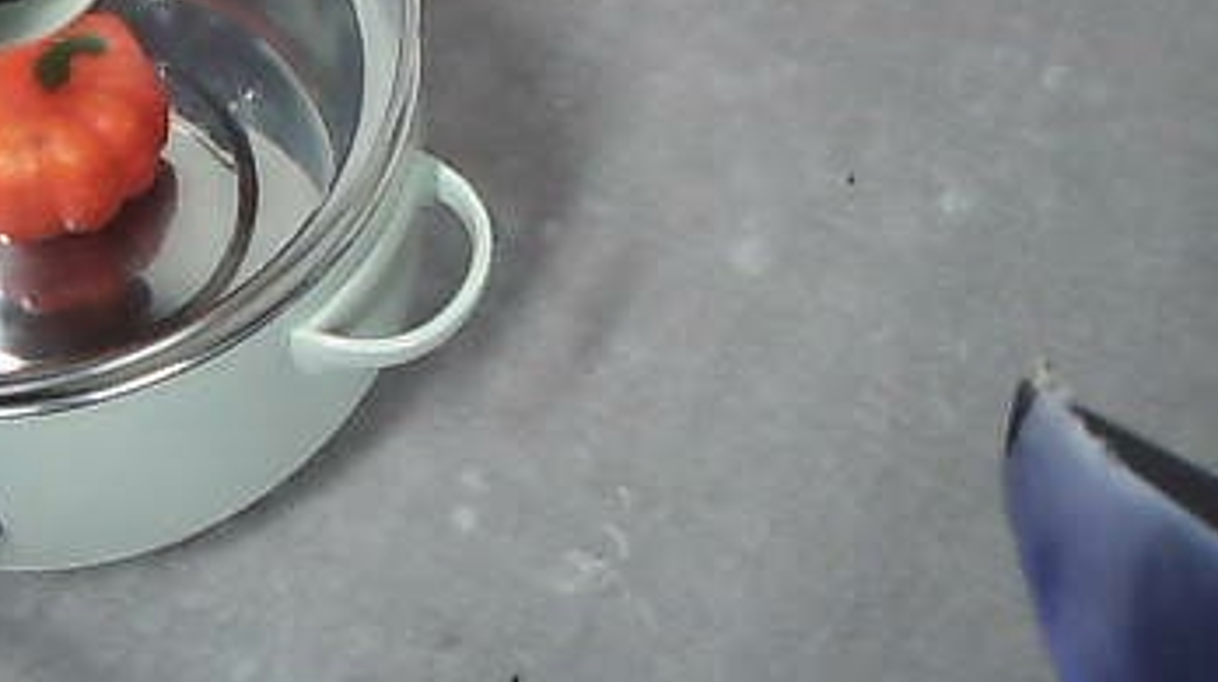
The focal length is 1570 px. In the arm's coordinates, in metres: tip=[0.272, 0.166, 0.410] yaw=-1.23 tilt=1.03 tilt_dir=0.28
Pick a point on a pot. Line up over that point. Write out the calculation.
Pot: pixel (194, 403)
Going straight down, the gripper lands: below the image
Offset right in the image ≈ -0.042 m
Offset up in the image ≈ 0.139 m
Image right, in the arm's axes = (cos(yaw), sin(yaw)) = (cos(-1.23), sin(-1.23)) = (0.334, -0.942)
Image up, in the arm's axes = (-sin(yaw), cos(yaw)) = (0.942, 0.334)
Move = offset right × image right + offset up × image up = -0.042 × (0.334, -0.942) + 0.139 × (0.942, 0.334) = (0.117, 0.086) m
New position = tip + move = (0.272, 0.166) + (0.117, 0.086) = (0.389, 0.252) m
Distance to move = √(0.117² + 0.086²) = 0.145 m
Already lined up (within 0.02 m)? 0.145 ≥ 0.02, so no
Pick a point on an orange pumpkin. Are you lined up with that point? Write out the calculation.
Orange pumpkin: pixel (40, 127)
Going straight down, the gripper lands: below the image
Offset right in the image ≈ -0.099 m
Offset up in the image ≈ 0.232 m
Image right, in the arm's axes = (cos(yaw), sin(yaw)) = (cos(-1.23), sin(-1.23)) = (0.334, -0.942)
Image up, in the arm's axes = (-sin(yaw), cos(yaw)) = (0.942, 0.334)
Move = offset right × image right + offset up × image up = -0.099 × (0.334, -0.942) + 0.232 × (0.942, 0.334) = (0.185, 0.171) m
New position = tip + move = (0.272, 0.166) + (0.185, 0.171) = (0.457, 0.337) m
Distance to move = √(0.185² + 0.171²) = 0.252 m
Lined up (within 0.02 m)? 0.252 ≥ 0.02, so no
